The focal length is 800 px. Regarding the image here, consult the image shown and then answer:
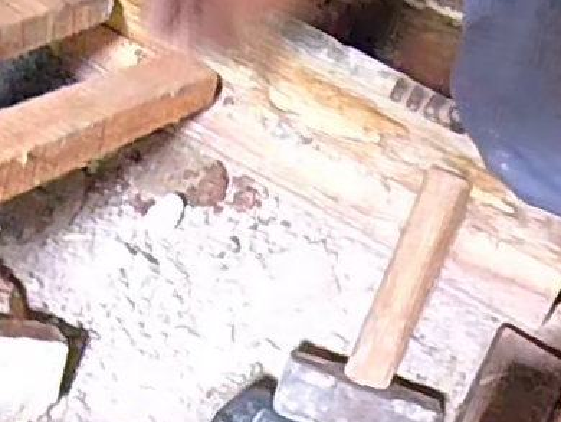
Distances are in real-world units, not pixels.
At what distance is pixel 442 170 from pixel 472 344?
0.525 feet

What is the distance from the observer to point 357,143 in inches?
26.51

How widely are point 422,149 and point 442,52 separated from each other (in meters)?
0.26

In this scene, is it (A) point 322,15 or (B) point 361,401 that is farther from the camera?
(A) point 322,15

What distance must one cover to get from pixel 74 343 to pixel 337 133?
11.29 inches

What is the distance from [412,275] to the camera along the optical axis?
60.0 cm

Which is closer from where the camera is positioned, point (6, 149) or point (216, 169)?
point (6, 149)

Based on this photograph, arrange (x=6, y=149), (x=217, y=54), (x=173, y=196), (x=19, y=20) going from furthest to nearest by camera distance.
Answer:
(x=173, y=196)
(x=217, y=54)
(x=19, y=20)
(x=6, y=149)

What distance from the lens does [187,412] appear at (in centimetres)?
67.7

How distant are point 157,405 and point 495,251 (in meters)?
0.31

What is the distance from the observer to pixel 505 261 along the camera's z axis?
26.28 inches

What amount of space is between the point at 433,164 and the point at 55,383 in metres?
0.35

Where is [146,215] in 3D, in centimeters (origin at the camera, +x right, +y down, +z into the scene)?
(-12.1, 0.3, 73.0)

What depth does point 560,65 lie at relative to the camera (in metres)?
0.44

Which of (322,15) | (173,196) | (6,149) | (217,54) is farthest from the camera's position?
(322,15)

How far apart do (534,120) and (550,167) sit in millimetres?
31

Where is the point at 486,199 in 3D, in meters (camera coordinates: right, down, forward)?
(0.162, -0.009, 0.627)

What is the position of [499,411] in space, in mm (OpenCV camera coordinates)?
(166, 151, 613)

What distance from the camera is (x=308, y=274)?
702mm

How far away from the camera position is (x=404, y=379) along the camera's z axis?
0.67 metres

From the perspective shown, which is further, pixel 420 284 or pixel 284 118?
pixel 284 118

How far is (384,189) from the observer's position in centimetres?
69.4

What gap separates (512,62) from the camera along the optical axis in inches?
17.84
